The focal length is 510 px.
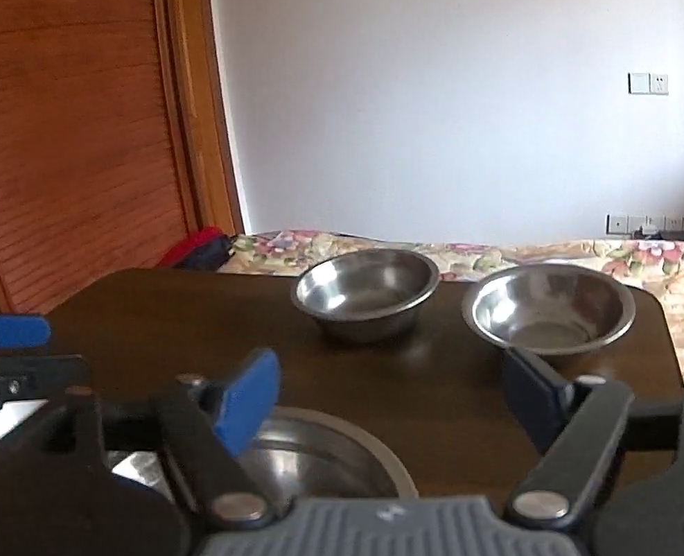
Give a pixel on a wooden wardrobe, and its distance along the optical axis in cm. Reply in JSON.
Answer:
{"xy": [10, 57], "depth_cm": 87.3}

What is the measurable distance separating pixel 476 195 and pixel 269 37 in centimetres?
122.1

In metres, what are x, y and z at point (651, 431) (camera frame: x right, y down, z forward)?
(0.051, 0.027, 0.071)

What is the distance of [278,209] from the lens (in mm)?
2591

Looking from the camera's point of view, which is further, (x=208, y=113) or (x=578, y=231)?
(x=208, y=113)

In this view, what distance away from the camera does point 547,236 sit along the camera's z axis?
2088 millimetres

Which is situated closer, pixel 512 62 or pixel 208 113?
pixel 512 62

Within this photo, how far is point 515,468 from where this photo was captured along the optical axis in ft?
0.882

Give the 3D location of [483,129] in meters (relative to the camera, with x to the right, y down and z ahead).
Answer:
(0.586, -0.616, 2.010)

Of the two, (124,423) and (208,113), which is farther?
(208,113)

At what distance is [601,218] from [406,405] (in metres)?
1.954

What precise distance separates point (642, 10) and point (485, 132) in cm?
84.8

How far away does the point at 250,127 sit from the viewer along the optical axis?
8.053 ft

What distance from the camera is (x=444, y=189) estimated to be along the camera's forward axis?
2193 millimetres

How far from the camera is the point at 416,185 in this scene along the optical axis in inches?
88.22

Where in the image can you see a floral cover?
[529, 252]

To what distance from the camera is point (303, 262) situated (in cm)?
151.2

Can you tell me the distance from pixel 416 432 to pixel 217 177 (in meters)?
2.315

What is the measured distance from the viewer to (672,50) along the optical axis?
1536mm
